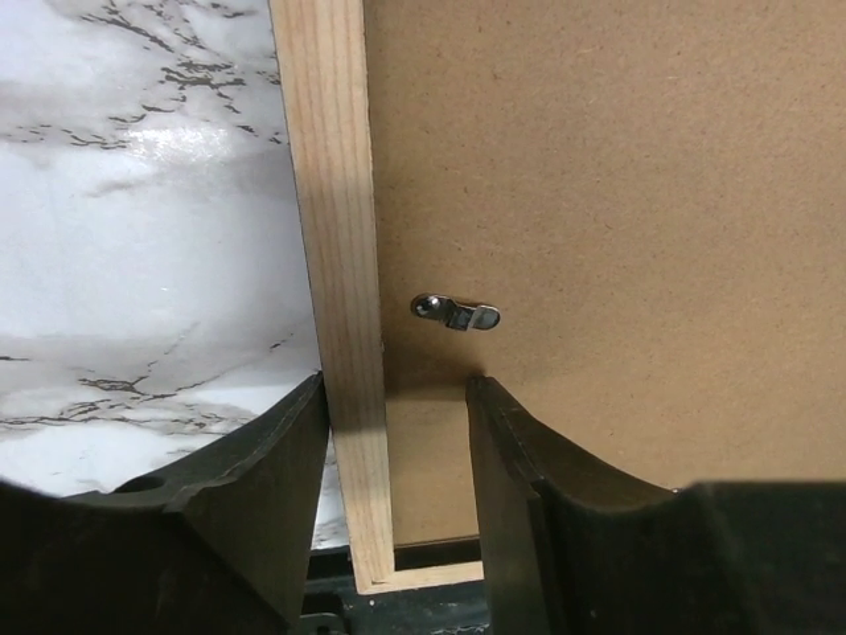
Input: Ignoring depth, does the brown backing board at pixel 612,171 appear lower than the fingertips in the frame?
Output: no
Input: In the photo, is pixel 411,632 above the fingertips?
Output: no
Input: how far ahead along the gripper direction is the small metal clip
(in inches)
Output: 0.4
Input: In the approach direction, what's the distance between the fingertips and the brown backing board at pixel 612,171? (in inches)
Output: 0.9
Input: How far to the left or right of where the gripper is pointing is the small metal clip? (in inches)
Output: right 0.6
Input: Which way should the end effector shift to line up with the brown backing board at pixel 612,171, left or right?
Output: right
